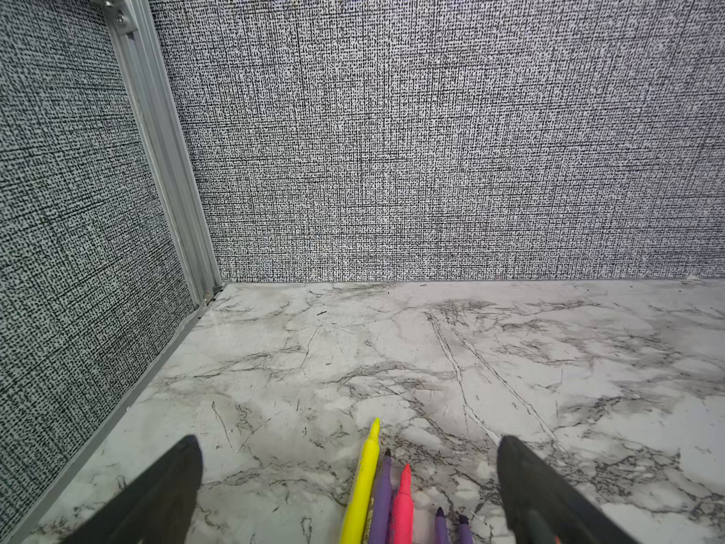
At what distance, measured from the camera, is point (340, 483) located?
0.241m

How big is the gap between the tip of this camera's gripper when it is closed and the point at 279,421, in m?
0.223

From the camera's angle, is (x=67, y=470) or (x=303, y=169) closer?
(x=67, y=470)

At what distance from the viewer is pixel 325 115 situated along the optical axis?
0.465 metres

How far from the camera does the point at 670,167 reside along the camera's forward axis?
48.3 centimetres

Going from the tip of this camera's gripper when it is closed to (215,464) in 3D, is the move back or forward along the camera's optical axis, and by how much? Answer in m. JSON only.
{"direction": "forward", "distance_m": 0.157}

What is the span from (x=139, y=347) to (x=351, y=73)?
47.3cm

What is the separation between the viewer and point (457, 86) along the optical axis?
0.447 m

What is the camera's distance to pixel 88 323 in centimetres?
33.4

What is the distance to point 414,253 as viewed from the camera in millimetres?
540

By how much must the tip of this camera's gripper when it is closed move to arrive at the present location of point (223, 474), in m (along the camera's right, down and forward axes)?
(-0.111, 0.106, 0.150)

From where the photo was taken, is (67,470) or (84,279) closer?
(67,470)

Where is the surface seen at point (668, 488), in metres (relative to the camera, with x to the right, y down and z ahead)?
(0.230, 0.154, 0.239)

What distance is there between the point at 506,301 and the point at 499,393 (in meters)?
0.173

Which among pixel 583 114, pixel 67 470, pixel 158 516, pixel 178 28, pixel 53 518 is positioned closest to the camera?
pixel 158 516

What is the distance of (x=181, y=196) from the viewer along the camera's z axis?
1.554 feet

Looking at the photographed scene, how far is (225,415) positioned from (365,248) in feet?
1.094

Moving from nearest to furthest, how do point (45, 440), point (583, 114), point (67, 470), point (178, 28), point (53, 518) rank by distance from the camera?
point (53, 518) → point (67, 470) → point (45, 440) → point (178, 28) → point (583, 114)

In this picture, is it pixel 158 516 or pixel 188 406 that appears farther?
pixel 188 406

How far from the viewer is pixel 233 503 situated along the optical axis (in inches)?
8.92

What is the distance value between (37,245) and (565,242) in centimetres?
70.3

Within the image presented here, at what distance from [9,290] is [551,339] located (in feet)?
1.863

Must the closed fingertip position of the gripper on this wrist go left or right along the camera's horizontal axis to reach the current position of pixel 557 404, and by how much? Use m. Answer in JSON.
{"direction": "right", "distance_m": 0.193}

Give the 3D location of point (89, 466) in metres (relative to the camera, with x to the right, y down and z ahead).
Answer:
(-0.237, 0.157, 0.247)

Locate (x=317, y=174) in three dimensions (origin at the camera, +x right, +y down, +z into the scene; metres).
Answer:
(-0.075, -0.149, 0.499)

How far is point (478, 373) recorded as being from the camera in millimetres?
338

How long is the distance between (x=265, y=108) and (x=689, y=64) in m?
0.583
